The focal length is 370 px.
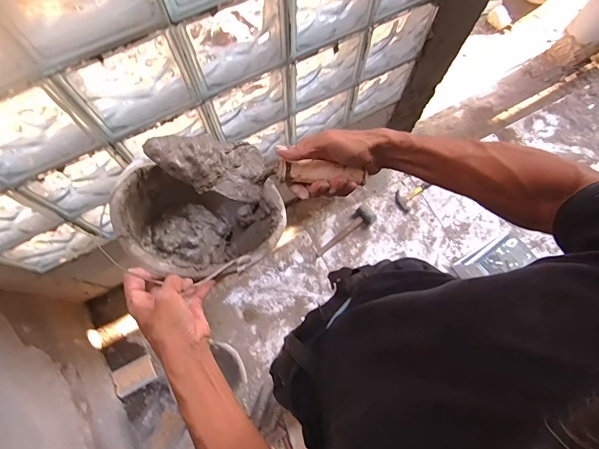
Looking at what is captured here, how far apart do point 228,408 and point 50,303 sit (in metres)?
1.03

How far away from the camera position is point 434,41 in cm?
93.5

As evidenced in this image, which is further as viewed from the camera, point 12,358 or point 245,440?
point 12,358

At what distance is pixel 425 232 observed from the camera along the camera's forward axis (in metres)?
1.52

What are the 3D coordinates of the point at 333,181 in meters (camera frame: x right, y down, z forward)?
(0.042, -0.052, 0.452)

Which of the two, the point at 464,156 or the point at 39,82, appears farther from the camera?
the point at 39,82

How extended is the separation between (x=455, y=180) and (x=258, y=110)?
535 mm

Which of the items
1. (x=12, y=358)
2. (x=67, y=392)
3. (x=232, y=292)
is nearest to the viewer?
(x=12, y=358)

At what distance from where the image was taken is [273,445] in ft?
4.19

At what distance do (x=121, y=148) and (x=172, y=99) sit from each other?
0.464 ft

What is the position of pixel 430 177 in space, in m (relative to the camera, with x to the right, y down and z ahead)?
(0.158, -0.057, 0.450)

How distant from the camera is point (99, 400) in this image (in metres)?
1.18

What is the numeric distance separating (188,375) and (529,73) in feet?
6.73

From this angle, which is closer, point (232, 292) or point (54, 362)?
point (54, 362)

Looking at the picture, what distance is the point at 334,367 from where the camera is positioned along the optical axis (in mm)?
391

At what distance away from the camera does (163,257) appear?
2.040 ft

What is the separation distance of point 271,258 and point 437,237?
0.68 m

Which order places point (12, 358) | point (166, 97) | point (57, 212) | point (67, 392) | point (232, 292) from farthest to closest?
point (232, 292), point (67, 392), point (12, 358), point (57, 212), point (166, 97)

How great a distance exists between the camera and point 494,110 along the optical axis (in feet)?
5.59

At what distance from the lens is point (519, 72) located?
70.63 inches

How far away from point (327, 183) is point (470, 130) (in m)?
1.50

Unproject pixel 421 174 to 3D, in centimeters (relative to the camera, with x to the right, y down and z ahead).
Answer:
(14.8, -6.1, 45.4)

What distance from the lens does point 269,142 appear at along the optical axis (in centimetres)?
101.3
